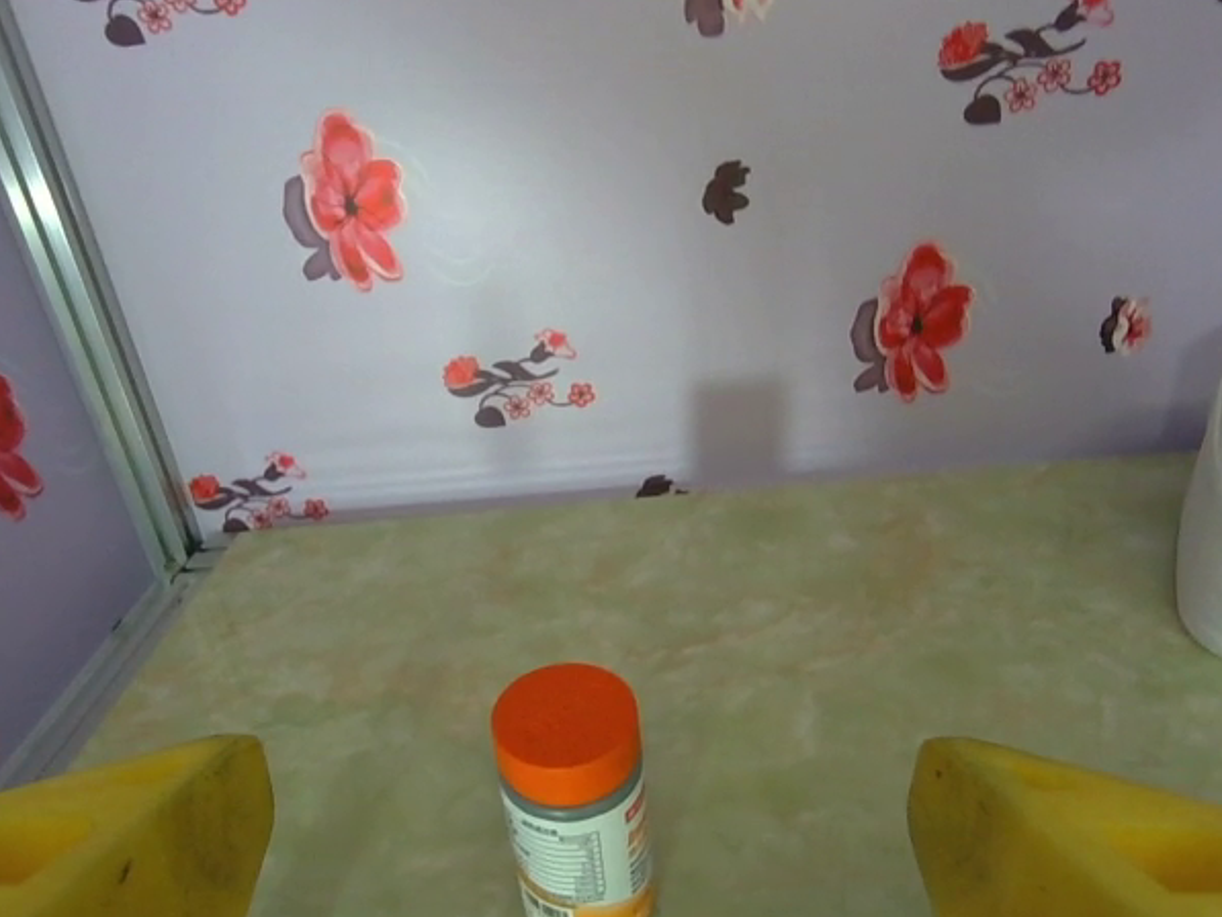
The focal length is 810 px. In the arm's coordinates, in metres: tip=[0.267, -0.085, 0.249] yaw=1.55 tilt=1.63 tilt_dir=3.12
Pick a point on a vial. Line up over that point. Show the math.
Vial: at (572, 805)
Spot straight below the gripper: below the picture
Offset right in the picture ≈ -0.016 m
Offset up in the picture ≈ 0.119 m
Picture right, in the arm's axes = (cos(yaw), sin(yaw)) = (cos(1.55), sin(1.55)) = (0.021, 1.000)
Picture up, in the arm's axes = (-sin(yaw), cos(yaw)) = (-1.000, 0.021)
Move = offset right · picture right + offset up · picture up = -0.016 · (0.021, 1.000) + 0.119 · (-1.000, 0.021) = (-0.119, -0.014) m
Target = tip + move = (0.267, -0.085) + (-0.119, -0.014) = (0.148, -0.099) m
Length of the move = √((-0.119)² + (-0.014)²) = 0.120 m
Lined up already (within 0.02 m)? 0.120 ≥ 0.02, so no
